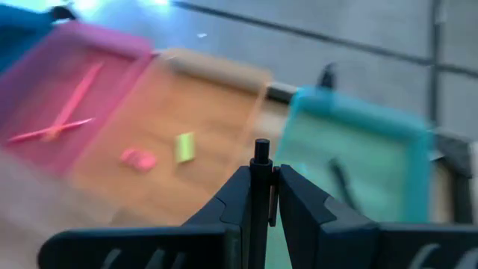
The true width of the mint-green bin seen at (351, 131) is 14 cm.
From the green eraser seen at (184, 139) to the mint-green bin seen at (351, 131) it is 27 cm.
